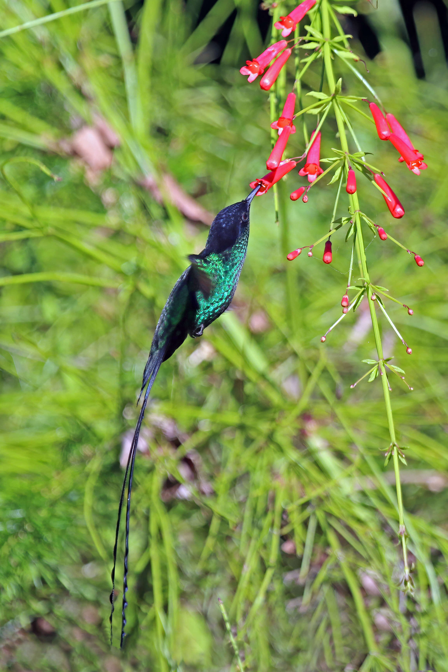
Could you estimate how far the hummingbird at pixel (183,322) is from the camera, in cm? 32.4 centimeters
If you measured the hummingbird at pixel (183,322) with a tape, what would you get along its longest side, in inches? 8.5 inches
